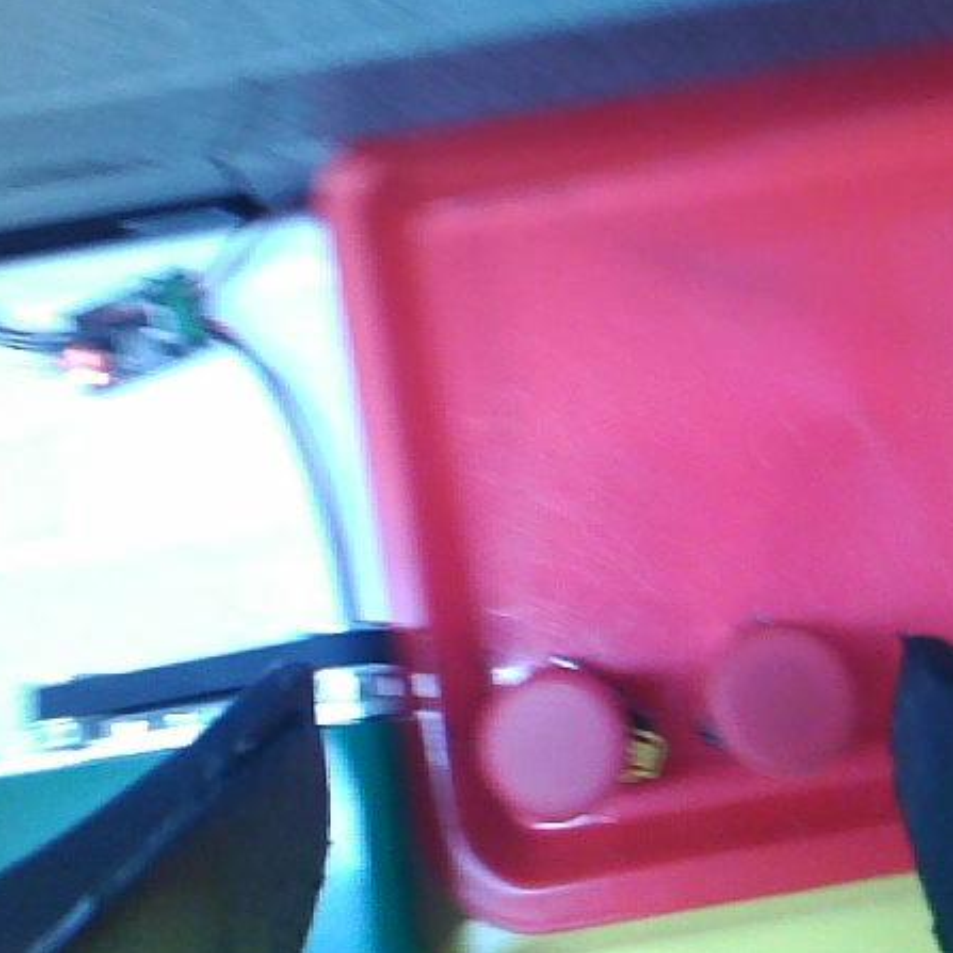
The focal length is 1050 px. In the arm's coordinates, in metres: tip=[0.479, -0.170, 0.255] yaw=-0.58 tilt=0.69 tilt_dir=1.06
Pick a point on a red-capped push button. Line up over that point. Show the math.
Red-capped push button: pixel (781, 687)
Spot straight below the gripper: (664, 781)
Error right in the picture ≈ 0.031 m
Error up in the picture ≈ 0.020 m
Picture right, in the arm's axes = (cos(yaw), sin(yaw)) = (cos(-0.58), sin(-0.58)) = (0.836, -0.548)
Picture up, in the arm's axes = (-sin(yaw), cos(yaw)) = (0.548, 0.836)
Move = error right · picture right + error up · picture up = 0.031 · (0.836, -0.548) + 0.020 · (0.548, 0.836) = (0.037, 0.000) m
Target = tip + move = (0.479, -0.170) + (0.037, 0.000) = (0.516, -0.170) m
Distance to move = √(0.037² + 0.000²) = 0.037 m
Lined up already (within 0.02 m)? 0.037 ≥ 0.02, so no
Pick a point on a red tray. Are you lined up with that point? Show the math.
Red tray: pixel (862, 352)
Spot straight below the gripper: (664, 781)
Error right in the picture ≈ 0.073 m
Error up in the picture ≈ 0.138 m
Picture right, in the arm's axes = (cos(yaw), sin(yaw)) = (cos(-0.58), sin(-0.58)) = (0.836, -0.548)
Picture up, in the arm's axes = (-sin(yaw), cos(yaw)) = (0.548, 0.836)
Move = error right · picture right + error up · picture up = 0.073 · (0.836, -0.548) + 0.138 · (0.548, 0.836) = (0.137, 0.075) m
Target = tip + move = (0.479, -0.170) + (0.137, 0.075) = (0.616, -0.095) m
Distance to move = √(0.137² + 0.075²) = 0.156 m
Lined up (within 0.02 m)? 0.156 ≥ 0.02, so no
